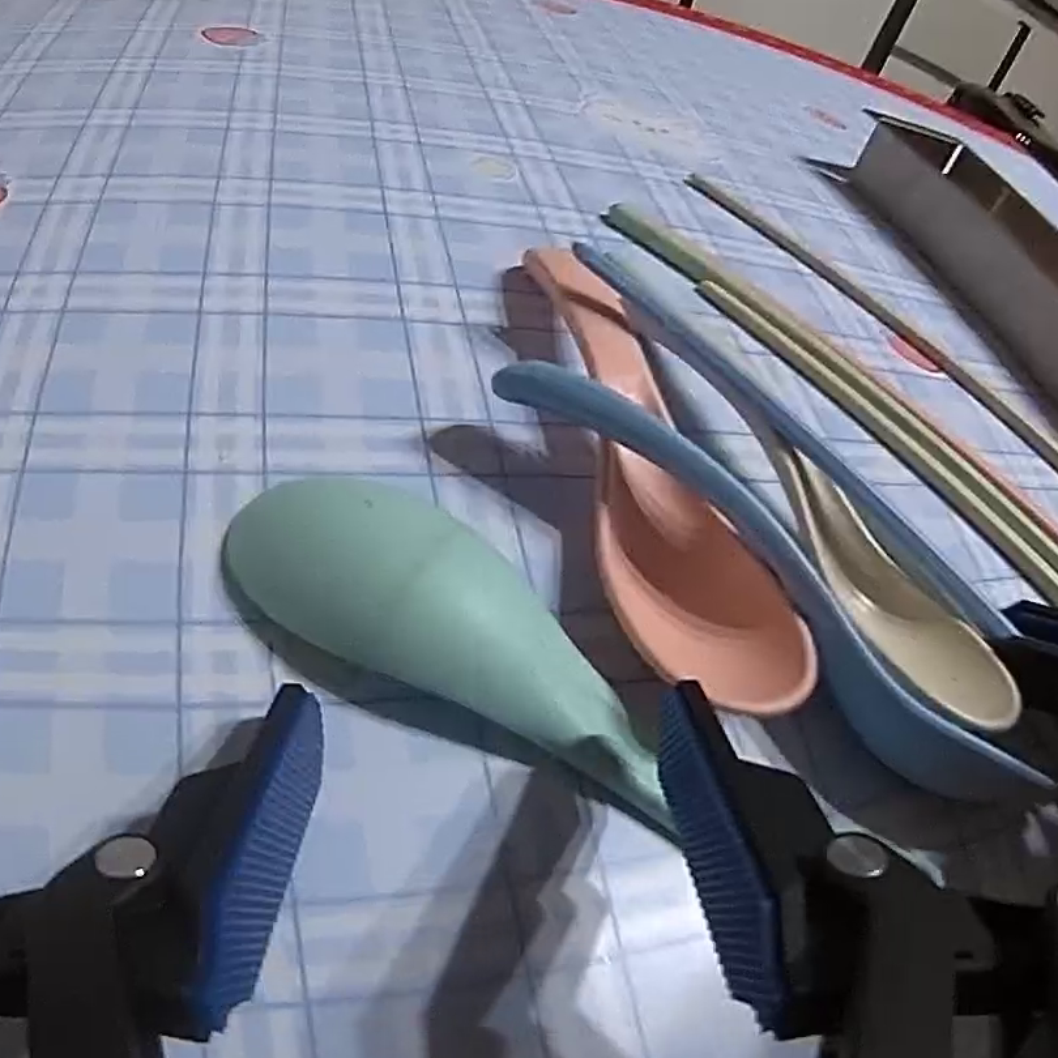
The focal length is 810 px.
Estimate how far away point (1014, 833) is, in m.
0.147
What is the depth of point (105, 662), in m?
0.125
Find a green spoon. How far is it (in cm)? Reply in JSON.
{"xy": [416, 604], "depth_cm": 12.8}
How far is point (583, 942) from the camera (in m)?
0.116
